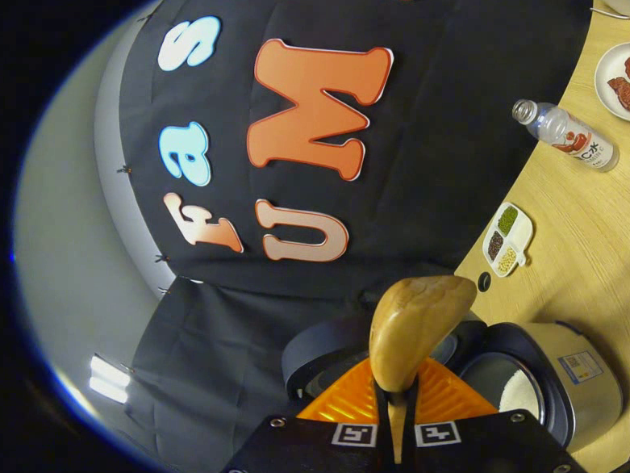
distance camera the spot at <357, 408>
~8.0 cm.
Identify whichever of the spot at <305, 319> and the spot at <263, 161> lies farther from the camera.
The spot at <305, 319>.
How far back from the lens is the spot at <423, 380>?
~9.3 cm.
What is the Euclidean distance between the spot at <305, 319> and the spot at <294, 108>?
~79.0 cm.
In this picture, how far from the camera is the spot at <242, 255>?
~90.6 cm.
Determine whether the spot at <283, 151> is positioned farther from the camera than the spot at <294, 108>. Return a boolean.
True
